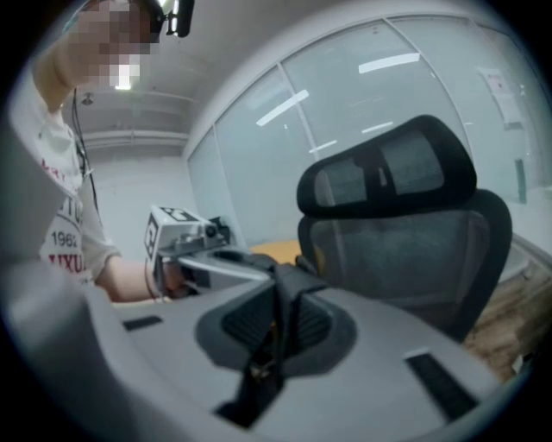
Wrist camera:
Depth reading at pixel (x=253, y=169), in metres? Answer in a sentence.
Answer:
I'd estimate 1.177 metres.
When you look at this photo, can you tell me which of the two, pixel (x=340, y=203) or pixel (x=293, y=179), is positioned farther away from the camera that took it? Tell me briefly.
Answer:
Pixel (x=293, y=179).
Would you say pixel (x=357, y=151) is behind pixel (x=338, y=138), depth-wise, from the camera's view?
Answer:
No
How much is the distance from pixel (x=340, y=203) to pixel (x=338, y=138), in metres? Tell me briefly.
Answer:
Around 0.709 metres, point to point.
